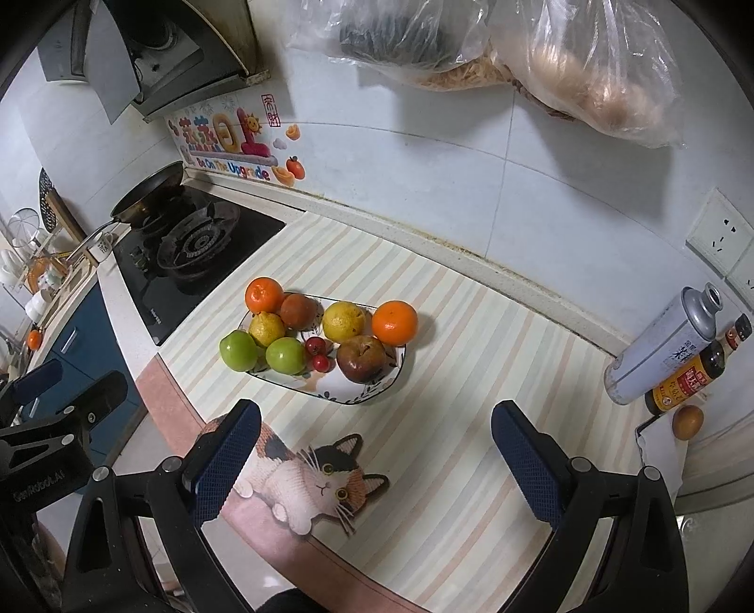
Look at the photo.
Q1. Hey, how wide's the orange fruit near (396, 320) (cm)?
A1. 6.0 centimeters

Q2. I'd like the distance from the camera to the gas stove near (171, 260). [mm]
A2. 581 millimeters

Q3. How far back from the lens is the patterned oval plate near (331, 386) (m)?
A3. 0.399 meters

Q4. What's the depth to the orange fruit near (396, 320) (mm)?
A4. 373 millimeters

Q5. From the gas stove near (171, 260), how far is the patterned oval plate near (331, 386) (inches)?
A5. 21.1 inches

